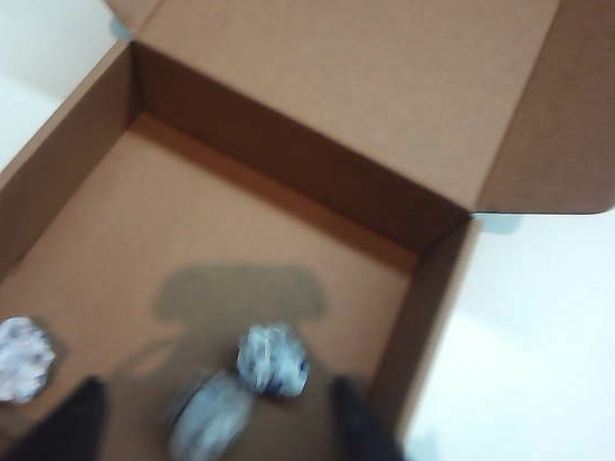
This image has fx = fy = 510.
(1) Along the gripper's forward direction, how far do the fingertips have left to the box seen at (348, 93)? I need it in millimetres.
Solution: 192
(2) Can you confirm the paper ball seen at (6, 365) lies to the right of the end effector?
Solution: No.
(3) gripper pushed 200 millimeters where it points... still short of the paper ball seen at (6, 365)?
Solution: No.
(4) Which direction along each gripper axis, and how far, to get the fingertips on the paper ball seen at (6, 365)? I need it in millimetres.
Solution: left 108; down 97; forward 88
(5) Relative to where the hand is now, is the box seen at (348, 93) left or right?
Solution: right
